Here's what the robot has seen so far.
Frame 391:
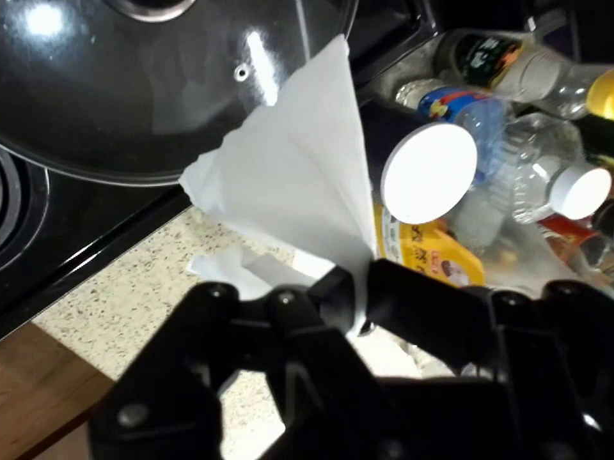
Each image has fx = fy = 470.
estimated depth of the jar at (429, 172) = 37.6cm.
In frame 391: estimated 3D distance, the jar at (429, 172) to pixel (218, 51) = 18.5cm.
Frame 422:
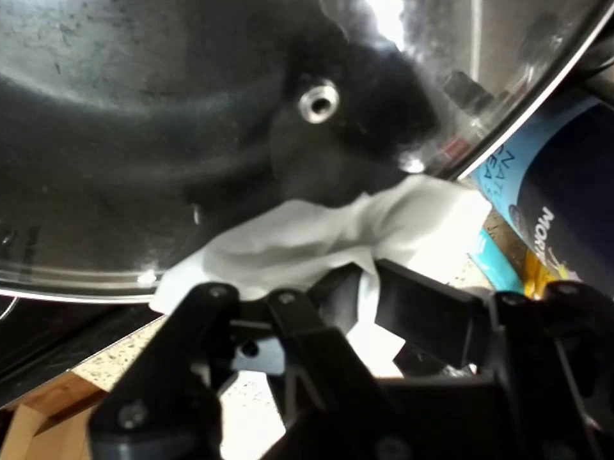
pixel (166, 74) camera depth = 16.7cm.
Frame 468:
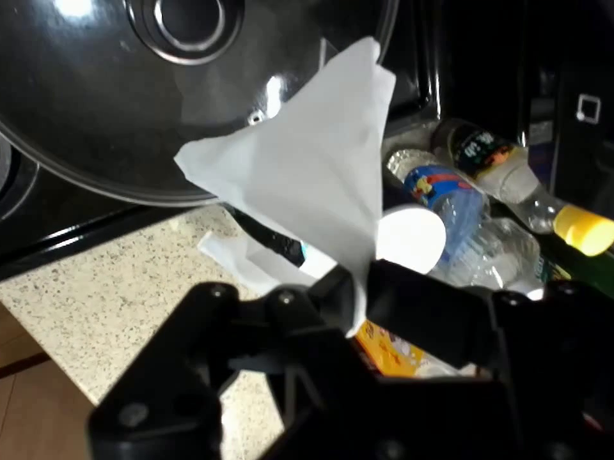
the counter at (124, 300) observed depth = 51.7cm.
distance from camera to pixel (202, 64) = 34.6cm.
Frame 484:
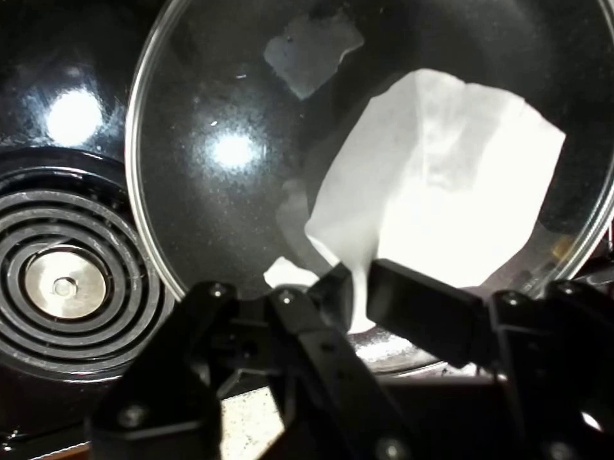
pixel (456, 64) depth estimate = 29.1cm.
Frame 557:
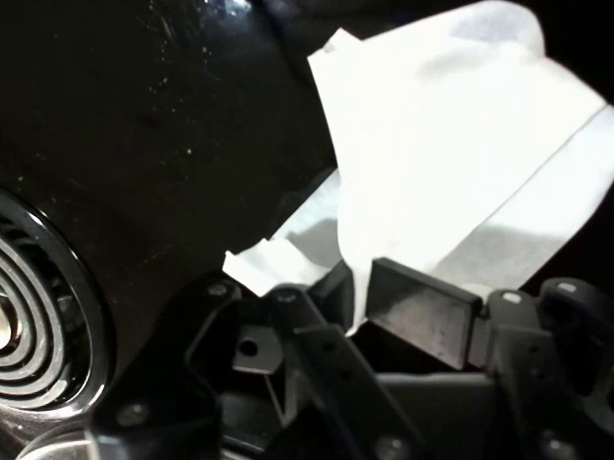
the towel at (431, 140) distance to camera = 17.2cm.
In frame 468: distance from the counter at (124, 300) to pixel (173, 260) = 7.4cm.
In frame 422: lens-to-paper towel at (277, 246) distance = 15.9cm.
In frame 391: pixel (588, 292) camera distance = 12.8cm.
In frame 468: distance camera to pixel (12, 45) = 26.9cm.
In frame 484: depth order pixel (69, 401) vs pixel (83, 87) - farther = Pixel (69, 401).
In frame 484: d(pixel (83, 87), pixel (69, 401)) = 25.1cm.
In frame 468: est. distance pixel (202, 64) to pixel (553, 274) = 40.7cm.
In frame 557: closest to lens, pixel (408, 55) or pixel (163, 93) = Pixel (408, 55).
